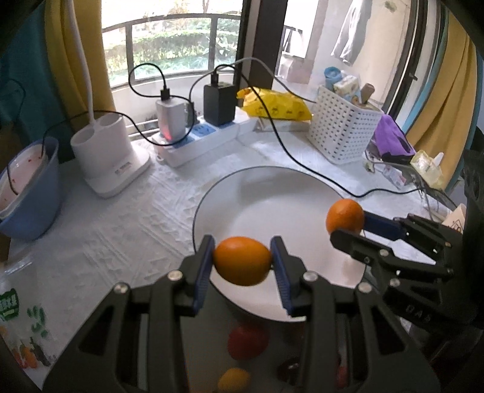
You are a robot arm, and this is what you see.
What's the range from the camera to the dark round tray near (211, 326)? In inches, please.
5.0 in
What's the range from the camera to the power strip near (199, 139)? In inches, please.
10.2 in
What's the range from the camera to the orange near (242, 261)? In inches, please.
3.9 in
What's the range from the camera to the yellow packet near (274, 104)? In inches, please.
12.1 in
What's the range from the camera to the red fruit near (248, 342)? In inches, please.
4.0 in
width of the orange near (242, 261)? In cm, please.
3.5 cm
